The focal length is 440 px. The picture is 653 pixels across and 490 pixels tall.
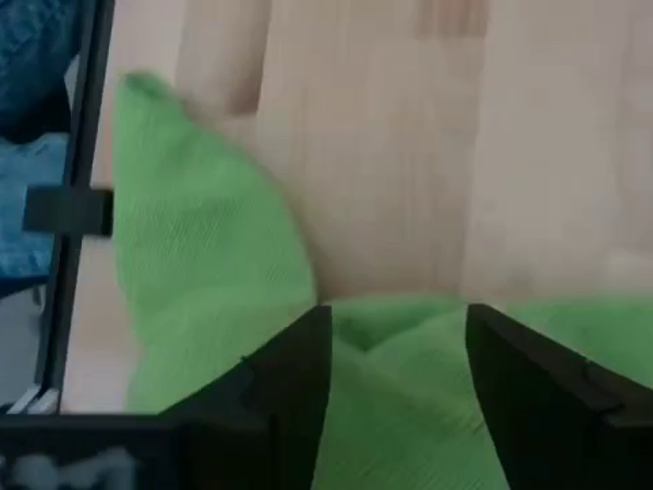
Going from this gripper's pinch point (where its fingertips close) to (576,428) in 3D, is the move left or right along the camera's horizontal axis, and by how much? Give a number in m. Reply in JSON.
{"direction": "right", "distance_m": 0.017}

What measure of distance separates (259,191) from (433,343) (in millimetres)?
87

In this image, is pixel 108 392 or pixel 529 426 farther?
pixel 108 392

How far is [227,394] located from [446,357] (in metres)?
0.097

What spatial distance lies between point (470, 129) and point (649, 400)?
0.410 ft

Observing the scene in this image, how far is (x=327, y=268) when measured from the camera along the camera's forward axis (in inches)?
7.15

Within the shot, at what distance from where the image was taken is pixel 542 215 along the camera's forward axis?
6.01 inches

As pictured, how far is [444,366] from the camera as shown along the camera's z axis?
142mm

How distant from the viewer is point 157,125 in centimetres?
18.0

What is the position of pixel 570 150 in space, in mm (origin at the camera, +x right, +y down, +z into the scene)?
(86, -33, 150)

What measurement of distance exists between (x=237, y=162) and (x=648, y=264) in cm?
15.3

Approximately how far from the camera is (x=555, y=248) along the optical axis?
0.150 metres

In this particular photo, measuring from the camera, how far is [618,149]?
145mm

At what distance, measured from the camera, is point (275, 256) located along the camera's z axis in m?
0.169

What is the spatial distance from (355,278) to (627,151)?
107mm

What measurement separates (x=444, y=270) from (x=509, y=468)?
0.296 ft

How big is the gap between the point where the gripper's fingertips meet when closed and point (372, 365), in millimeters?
42

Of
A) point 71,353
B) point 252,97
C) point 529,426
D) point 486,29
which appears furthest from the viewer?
point 71,353

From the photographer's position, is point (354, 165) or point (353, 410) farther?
point (354, 165)

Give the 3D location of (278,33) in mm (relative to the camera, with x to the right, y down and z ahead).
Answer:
(-21, -94, 198)

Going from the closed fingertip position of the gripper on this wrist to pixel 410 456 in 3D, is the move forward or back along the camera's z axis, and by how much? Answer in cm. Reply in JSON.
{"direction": "forward", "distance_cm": 3.1}

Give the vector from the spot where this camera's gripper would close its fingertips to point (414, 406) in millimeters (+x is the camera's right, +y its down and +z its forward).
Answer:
(11, 33, 32)

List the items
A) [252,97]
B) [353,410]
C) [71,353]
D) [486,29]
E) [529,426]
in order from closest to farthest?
[529,426] → [353,410] → [486,29] → [252,97] → [71,353]

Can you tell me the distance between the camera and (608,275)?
0.143 meters

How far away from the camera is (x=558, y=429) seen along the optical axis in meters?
0.064

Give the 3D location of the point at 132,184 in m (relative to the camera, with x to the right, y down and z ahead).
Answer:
(-0.076, -0.024, 0.179)
